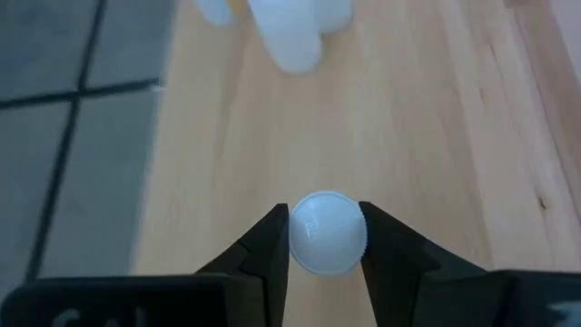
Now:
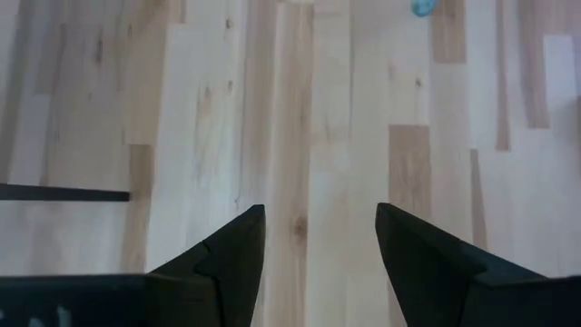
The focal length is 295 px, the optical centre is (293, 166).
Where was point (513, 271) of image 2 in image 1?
on the gripper
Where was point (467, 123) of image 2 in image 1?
out of view
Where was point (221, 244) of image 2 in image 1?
on the gripper
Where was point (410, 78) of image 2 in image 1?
out of view
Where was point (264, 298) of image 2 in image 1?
out of view
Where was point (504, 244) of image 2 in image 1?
out of view
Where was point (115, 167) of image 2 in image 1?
out of view
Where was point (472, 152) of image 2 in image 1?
out of view
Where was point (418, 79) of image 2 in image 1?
out of view
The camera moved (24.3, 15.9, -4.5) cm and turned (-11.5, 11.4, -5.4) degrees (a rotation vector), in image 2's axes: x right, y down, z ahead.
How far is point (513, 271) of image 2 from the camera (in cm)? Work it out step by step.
In image 1: it moves with the camera, so can't triangulate
Depth by eye: about 5.9 cm
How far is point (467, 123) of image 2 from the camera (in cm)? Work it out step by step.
In image 1: out of view, so can't triangulate
Depth by eye: about 32.7 cm
